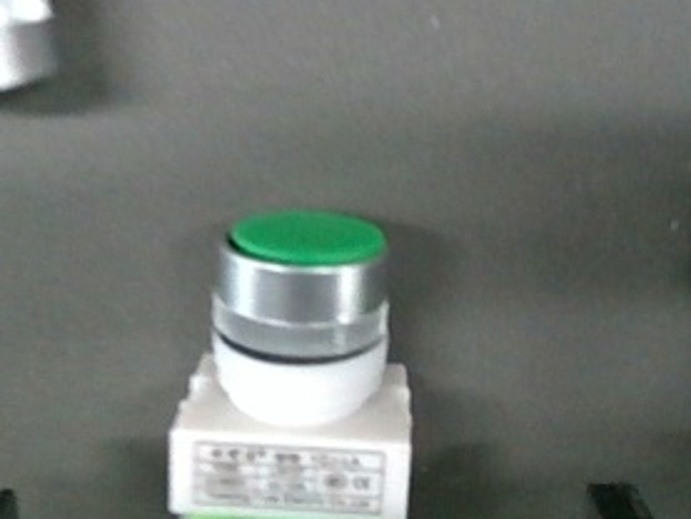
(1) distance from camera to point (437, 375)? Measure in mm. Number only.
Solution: 175
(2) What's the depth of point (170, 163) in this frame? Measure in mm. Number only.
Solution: 164
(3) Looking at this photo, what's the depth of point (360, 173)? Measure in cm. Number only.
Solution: 16.4
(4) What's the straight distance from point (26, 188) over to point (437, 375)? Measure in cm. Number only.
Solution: 7.9
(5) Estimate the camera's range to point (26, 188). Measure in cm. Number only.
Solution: 16.6
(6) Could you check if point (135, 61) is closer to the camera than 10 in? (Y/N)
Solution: Y
